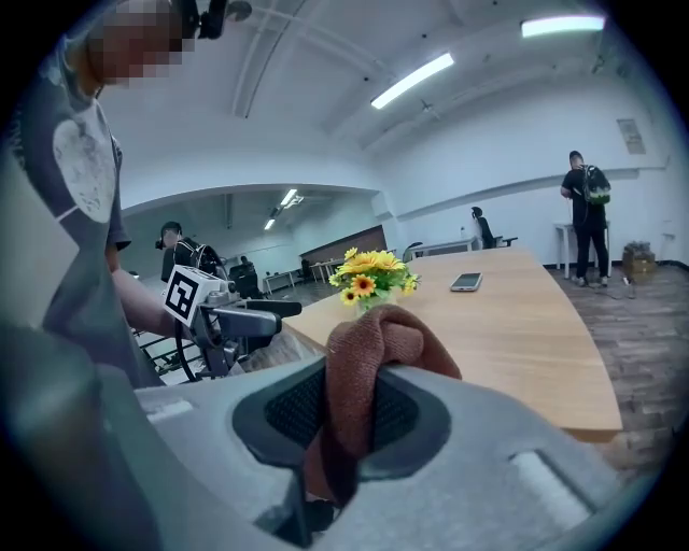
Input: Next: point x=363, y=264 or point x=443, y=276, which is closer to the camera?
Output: point x=363, y=264
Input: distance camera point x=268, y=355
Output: approximately 1.69 meters
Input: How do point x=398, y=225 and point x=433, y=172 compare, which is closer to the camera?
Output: point x=433, y=172
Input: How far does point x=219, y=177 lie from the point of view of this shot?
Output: approximately 1.53 meters
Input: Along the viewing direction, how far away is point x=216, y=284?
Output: approximately 0.20 meters
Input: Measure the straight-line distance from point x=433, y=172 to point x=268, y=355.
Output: approximately 3.98 meters
